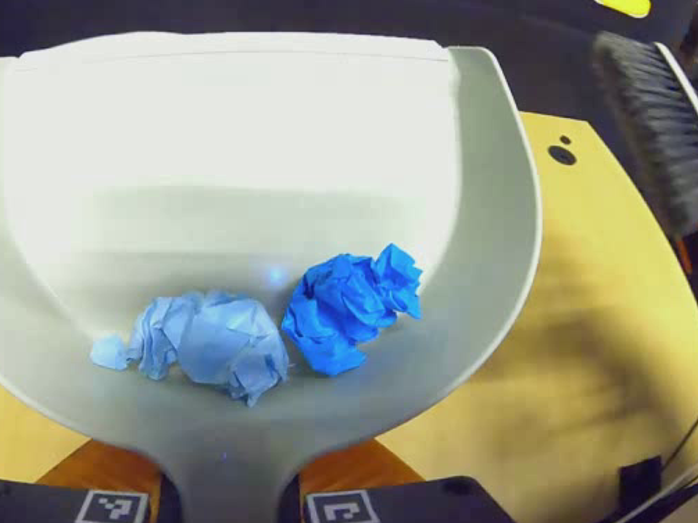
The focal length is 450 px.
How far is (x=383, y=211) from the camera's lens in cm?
15.3

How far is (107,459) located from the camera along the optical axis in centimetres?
9.6

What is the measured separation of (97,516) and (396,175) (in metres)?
0.143

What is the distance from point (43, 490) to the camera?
0.209 ft

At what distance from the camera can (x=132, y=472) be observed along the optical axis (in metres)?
0.093

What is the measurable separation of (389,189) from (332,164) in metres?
0.022

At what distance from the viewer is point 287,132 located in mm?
143

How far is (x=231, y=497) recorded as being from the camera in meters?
0.096

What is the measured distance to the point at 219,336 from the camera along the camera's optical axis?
5.25 inches

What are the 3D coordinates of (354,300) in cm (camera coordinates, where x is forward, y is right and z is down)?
(14.3, 0.2, 1.4)

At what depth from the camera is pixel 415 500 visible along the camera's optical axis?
0.271ft

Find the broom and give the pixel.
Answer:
(658, 129)

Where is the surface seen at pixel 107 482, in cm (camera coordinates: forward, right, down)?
(8.6, -5.5, 6.5)

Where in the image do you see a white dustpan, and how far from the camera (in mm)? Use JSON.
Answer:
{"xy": [226, 146], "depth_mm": 139}

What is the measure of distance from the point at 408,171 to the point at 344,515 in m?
0.122

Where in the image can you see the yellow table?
(587, 397)
